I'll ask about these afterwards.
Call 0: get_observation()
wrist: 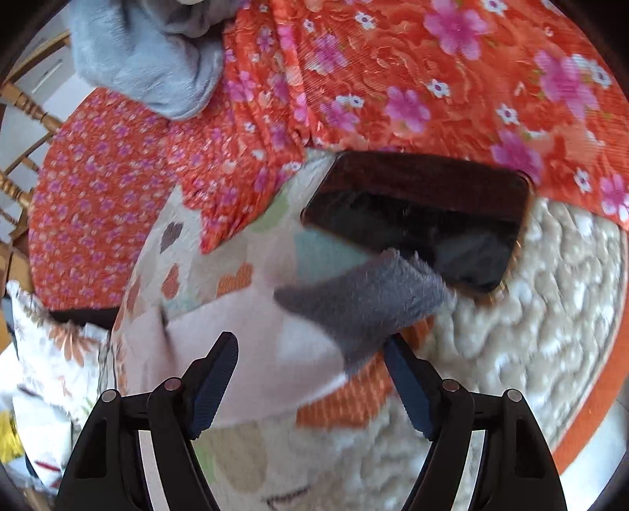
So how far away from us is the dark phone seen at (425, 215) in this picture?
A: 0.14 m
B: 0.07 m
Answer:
A
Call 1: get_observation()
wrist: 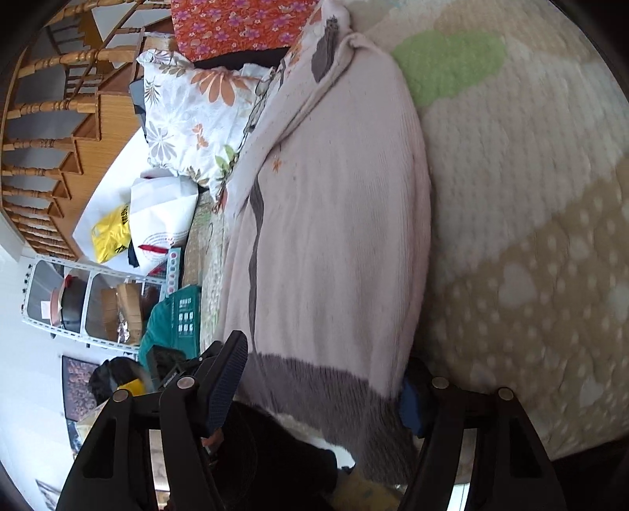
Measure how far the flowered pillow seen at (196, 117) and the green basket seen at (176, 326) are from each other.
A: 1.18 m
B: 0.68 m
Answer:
B
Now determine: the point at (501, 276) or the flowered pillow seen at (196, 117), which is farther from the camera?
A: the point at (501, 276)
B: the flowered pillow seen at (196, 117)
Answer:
B
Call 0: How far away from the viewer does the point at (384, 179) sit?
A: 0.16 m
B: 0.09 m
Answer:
A
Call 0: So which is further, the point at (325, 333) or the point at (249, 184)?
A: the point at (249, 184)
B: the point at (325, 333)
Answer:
A
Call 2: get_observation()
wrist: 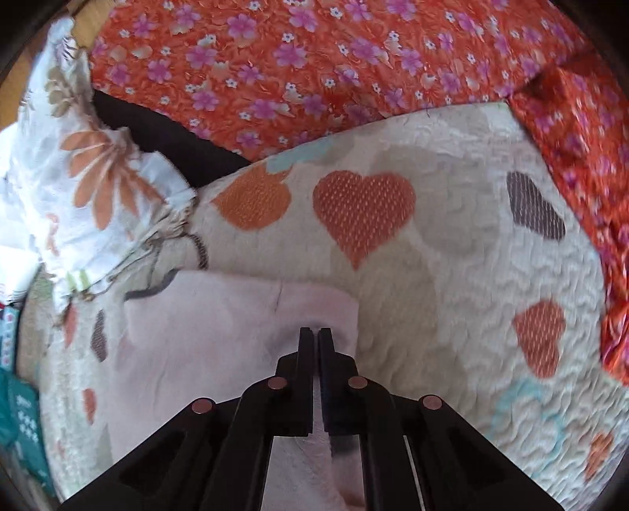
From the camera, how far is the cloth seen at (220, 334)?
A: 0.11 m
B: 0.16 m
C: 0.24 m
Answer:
B
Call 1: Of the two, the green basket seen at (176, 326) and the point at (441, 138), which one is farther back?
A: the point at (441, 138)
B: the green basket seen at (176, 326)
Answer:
B
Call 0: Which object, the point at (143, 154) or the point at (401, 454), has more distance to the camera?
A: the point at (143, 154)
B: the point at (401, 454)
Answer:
A
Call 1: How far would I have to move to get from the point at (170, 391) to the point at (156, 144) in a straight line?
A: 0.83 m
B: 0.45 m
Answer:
A
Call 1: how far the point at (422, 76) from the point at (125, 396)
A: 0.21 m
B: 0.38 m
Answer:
A
